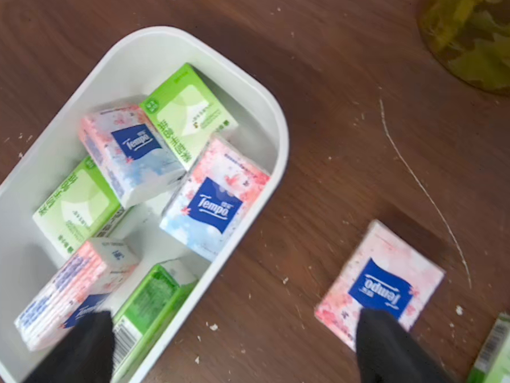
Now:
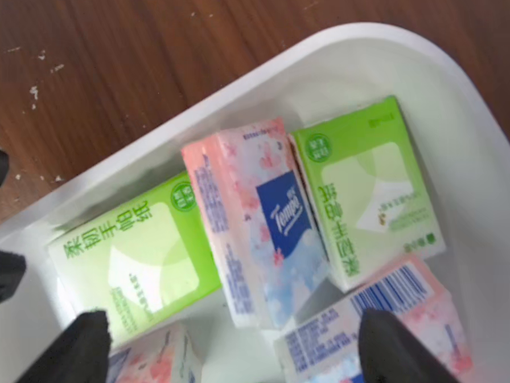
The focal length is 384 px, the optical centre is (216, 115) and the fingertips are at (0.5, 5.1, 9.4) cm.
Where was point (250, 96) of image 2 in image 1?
[93, 92]
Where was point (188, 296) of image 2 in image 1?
[106, 211]
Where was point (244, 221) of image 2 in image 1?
[104, 148]
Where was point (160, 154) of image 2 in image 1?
[68, 145]
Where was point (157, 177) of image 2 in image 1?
[78, 161]
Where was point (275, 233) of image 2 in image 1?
[126, 150]
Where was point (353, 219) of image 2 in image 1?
[180, 132]
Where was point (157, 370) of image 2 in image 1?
[88, 243]
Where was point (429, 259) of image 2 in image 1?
[225, 132]
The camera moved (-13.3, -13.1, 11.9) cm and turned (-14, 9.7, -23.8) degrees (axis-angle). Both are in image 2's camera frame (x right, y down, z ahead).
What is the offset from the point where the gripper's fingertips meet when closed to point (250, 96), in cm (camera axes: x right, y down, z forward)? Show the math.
Match in image 1: (93, 92)
Lens distortion: small
Corrected for the turn = (93, 92) rotated by (14, -9.7, 23.8) degrees = (51, -79)
Parallax in x = 51 - 250 = -199 px
Pixels from centre = 51 - 216 = -165 px
Depth = (focal length * move right - pixels from centre * move ahead) / parallax = (384 * (-13.3) - (-165) * 11.9) / (-199) = (-5107.2 - (-1963.5)) / (-199) = -3143.7 / (-199) = 15.8 cm
Right of the camera = (x - centre x) * depth / focal length = (250 - 216) * 15.8 / 384 = 1.4 cm
Down from the camera = (y - centre y) * depth / focal length = (96 - 115) * 15.8 / 384 = -0.8 cm
Offset = (right, down, depth) - fingertips = (1.4, -0.8, 15.8) - (0.5, 5.1, 9.4) = (0.9, -5.9, 6.4) cm
Would closing now pinch that exact spot? no
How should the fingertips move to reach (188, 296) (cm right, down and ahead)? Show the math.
Match in image 1: (106, 211)
Lens distortion: small
Corrected for the turn = (106, 211) rotated by (14, -9.7, 23.8) degrees = (23, 52)
Parallax in y = 52 - 296 = -244 px
Pixels from centre = 52 - 115 = -63 px
Depth = (focal length * move down - pixels from centre * move ahead) / parallax = (384 * (-13.1) - (-63) * 11.9) / (-244) = (-5030.4 - (-749.7)) / (-244) = -4280.7 / (-244) = 17.5 cm
Right of the camera: about -1.3 cm
Down from the camera: about 7.7 cm
Offset = (right, down, depth) - fingertips = (-1.3, 7.7, 17.5) - (0.5, 5.1, 9.4) = (-1.8, 2.6, 8.1) cm
Would closing now pinch that exact spot? no
